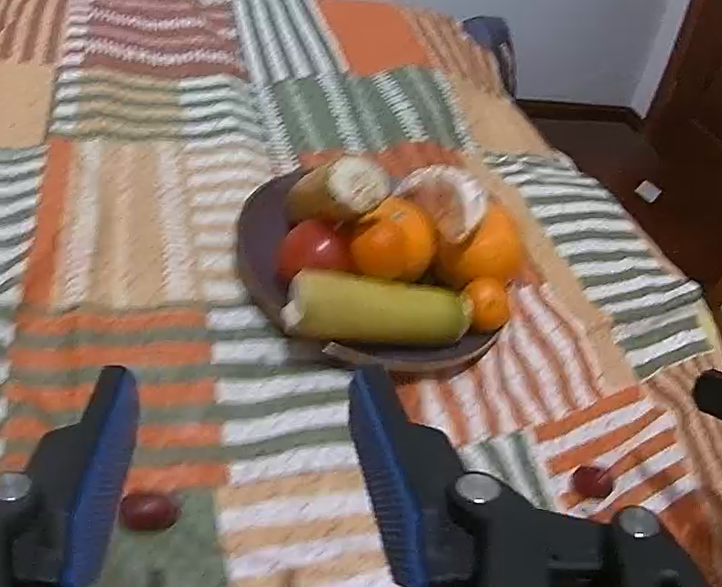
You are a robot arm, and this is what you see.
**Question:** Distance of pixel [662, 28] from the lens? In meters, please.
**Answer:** 1.887 m

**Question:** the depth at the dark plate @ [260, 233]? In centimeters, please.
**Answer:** 36.7 cm

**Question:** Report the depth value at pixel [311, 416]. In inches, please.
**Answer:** 11.7 in

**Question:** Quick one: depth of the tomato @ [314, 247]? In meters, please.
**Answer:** 0.325 m

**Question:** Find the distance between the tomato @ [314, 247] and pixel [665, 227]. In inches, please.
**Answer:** 69.0 in

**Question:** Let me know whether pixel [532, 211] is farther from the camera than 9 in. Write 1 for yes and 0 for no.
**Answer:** 1

